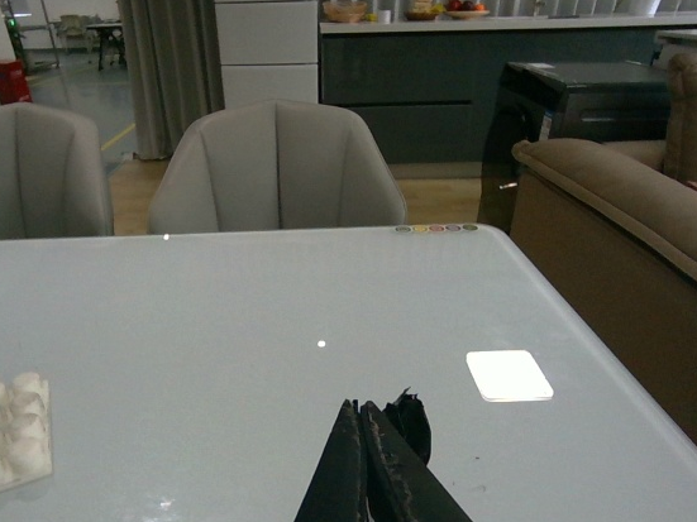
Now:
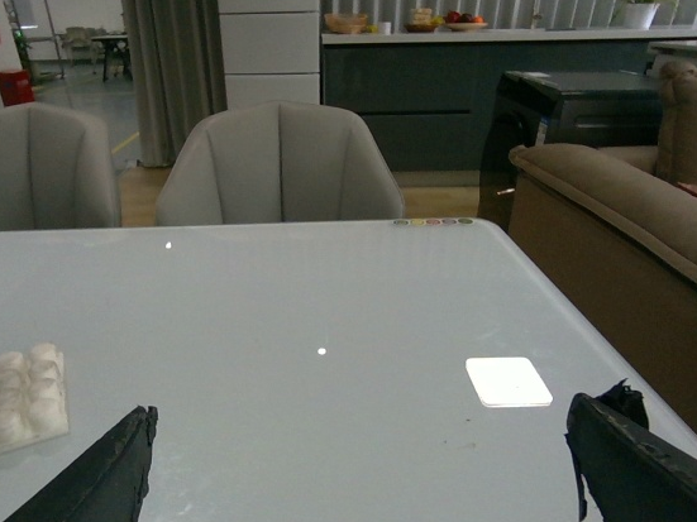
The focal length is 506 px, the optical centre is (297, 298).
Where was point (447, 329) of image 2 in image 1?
[451, 350]
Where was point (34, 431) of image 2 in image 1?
[15, 474]
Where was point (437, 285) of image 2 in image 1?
[440, 299]
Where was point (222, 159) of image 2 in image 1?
[216, 162]
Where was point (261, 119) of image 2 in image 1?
[256, 119]
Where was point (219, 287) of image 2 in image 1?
[213, 303]
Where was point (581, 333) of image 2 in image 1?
[592, 354]
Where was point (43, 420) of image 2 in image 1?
[24, 462]
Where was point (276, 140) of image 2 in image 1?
[272, 142]
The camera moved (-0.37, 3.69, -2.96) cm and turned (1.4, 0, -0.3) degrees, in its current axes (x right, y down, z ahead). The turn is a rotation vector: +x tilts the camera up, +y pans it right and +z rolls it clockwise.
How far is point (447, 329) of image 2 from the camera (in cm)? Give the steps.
Same point in image 1: (451, 350)
Lens distortion: small
Corrected for the turn = (451, 350) rotated by (-1.4, 0, 0.3) degrees = (451, 363)
Parallax in y = 363 − 329 = 34 px
Pixels from centre = 363 − 298 = 65 px
Depth = (focal length × move down − pixels from centre × move ahead) / parallax = (506 × 3.69 − 65 × (-2.96)) / 34 = (1867.14 − (-192.4)) / 34 = 2059.54 / 34 = 60.6 cm
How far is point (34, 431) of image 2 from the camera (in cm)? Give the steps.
Same point in image 1: (15, 474)
Lens distortion: small
Corrected for the turn = (15, 474) rotated by (-1.4, 0, 0.3) degrees = (12, 486)
Parallax in y = 486 − 431 = 55 px
Pixels from centre = 486 − 298 = 188 px
Depth = (focal length × move down − pixels from centre × move ahead) / parallax = (506 × 3.69 − 188 × (-2.96)) / 55 = (1867.14 − (-556.48)) / 55 = 2423.62 / 55 = 44.1 cm
